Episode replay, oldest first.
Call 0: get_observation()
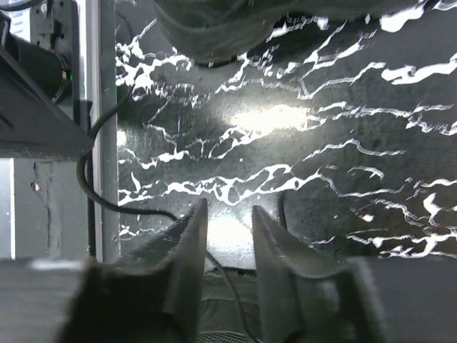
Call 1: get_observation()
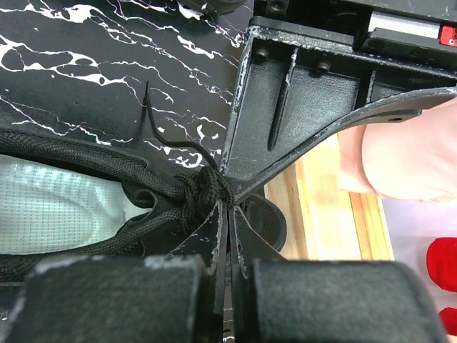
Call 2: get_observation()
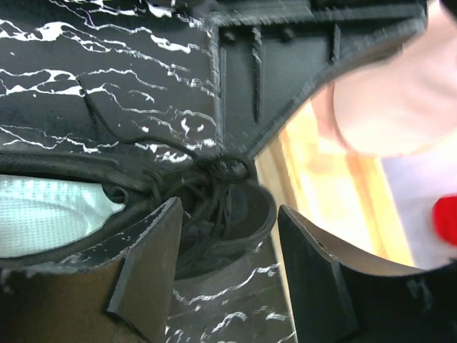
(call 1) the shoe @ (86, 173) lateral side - left
